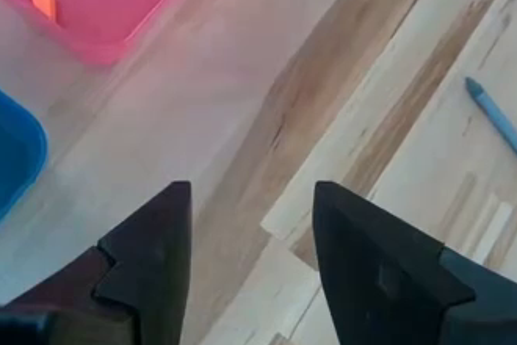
Prompt: Answer left or right: which side of the grey-blue pen at pixel (x=473, y=88) is the hand on in the photo?
Response: left

Prompt: Moving forward 400 mm, would the gripper's fingertips go farther than the grey-blue pen at pixel (x=473, y=88)? Return a boolean.
Response: True

